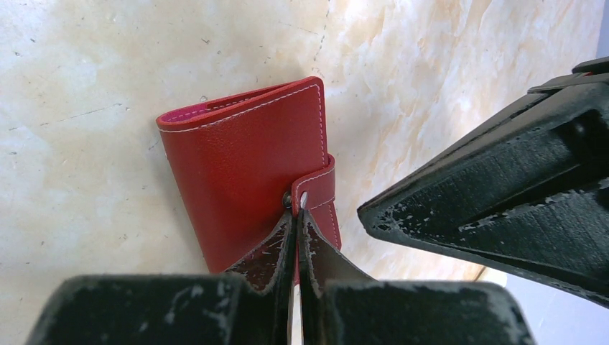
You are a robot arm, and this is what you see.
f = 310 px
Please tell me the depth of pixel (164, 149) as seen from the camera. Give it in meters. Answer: Approximately 0.118 m.
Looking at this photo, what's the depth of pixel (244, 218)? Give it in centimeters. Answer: Its depth is about 13.4 cm.
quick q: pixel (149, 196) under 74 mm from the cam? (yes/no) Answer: No.
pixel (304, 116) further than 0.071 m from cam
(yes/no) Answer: Yes.
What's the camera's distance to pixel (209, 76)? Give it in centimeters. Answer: Roughly 12.9 cm.
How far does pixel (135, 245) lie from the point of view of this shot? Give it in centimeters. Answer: It's roughly 13.1 cm from the lens.
